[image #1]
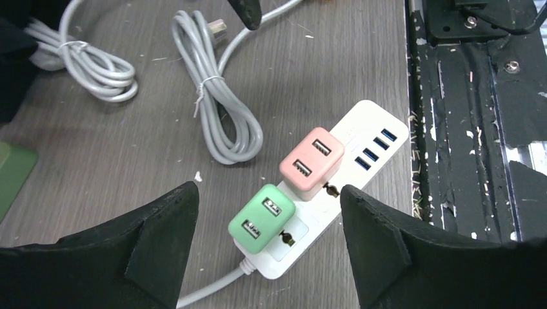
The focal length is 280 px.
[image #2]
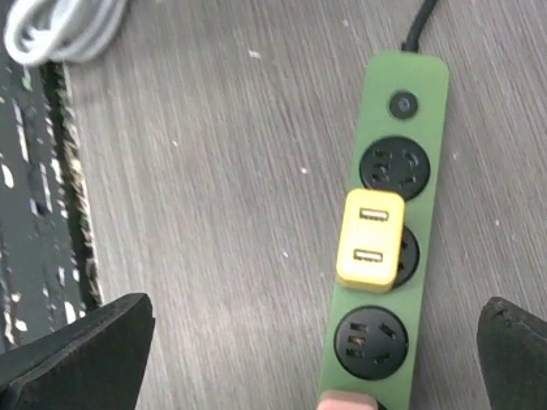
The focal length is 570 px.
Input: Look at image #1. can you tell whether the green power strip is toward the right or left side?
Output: left
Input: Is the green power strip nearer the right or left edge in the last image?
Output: right
